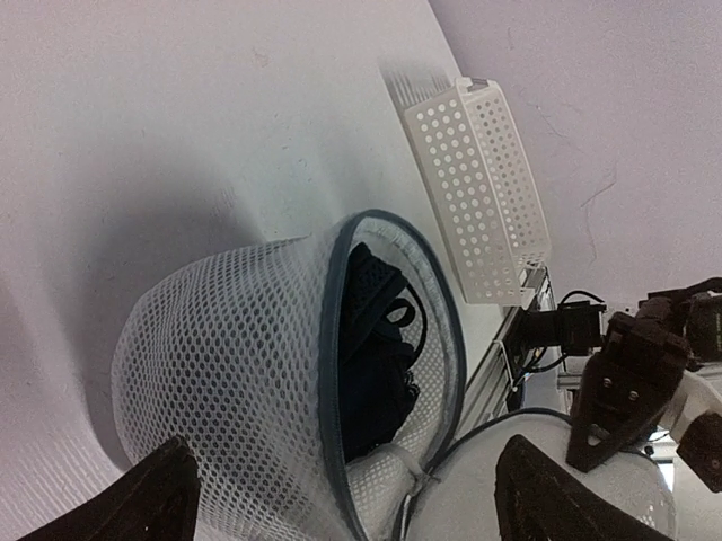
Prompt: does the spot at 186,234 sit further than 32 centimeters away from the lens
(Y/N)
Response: N.

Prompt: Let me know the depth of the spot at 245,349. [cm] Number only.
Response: 13.1

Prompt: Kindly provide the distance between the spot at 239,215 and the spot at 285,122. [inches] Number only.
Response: 3.9

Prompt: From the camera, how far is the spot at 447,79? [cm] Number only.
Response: 58.5

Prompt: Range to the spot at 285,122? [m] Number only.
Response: 0.309

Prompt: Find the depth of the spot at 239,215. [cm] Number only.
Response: 26.5

